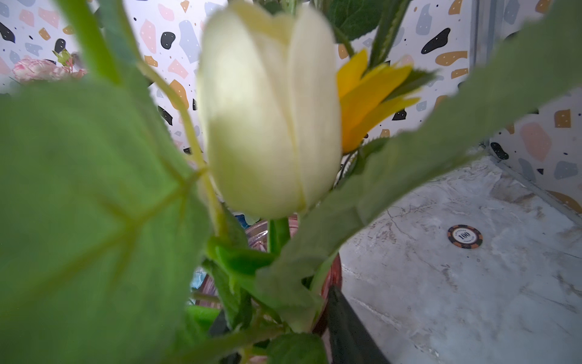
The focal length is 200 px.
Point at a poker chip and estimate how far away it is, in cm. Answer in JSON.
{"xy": [465, 236], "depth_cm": 30.2}
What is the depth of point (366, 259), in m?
0.339
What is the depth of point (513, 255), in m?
0.261
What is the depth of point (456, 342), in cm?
22.5
